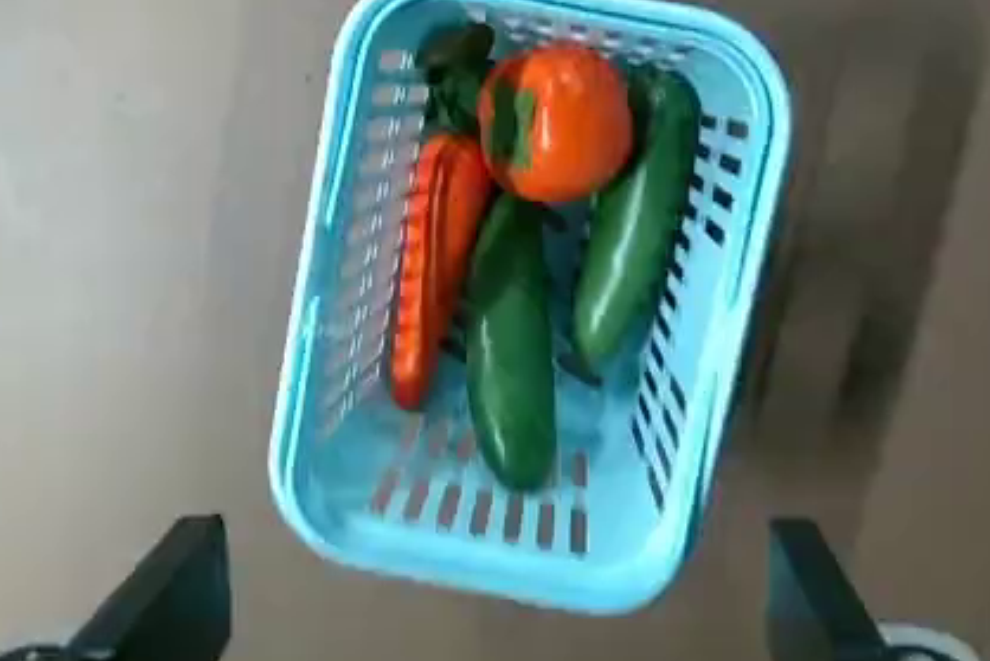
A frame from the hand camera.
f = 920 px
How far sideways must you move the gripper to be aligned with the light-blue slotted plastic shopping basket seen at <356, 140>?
left by 8.0 centimetres

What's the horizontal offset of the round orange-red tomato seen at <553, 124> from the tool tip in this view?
right by 0.6 centimetres

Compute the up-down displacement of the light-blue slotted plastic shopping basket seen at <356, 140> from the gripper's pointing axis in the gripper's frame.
up by 5.4 centimetres

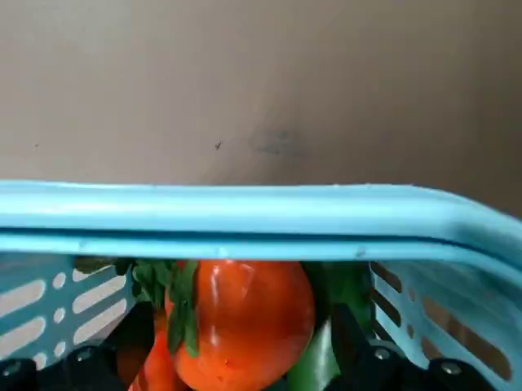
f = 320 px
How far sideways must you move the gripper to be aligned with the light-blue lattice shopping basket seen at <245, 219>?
right by 0.5 centimetres

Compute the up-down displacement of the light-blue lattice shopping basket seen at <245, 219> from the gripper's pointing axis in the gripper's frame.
up by 6.0 centimetres

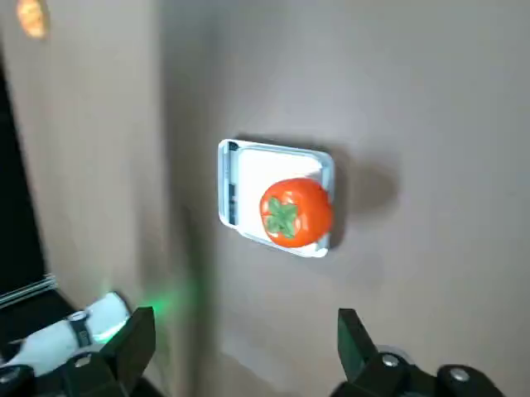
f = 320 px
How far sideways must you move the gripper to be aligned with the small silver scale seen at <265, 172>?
right by 0.6 centimetres

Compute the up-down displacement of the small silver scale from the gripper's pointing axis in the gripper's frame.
up by 5.9 centimetres

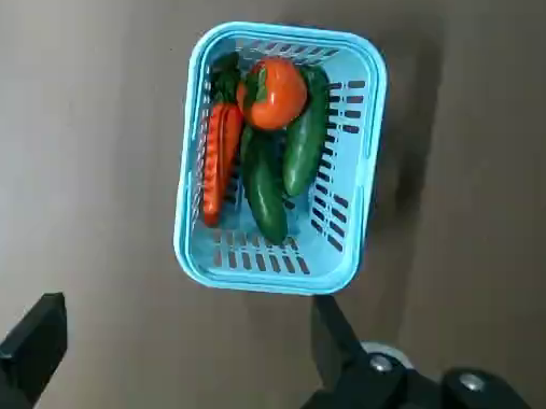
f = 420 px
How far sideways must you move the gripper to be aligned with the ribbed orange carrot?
right by 0.9 centimetres

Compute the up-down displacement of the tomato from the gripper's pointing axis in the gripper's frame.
up by 8.3 centimetres

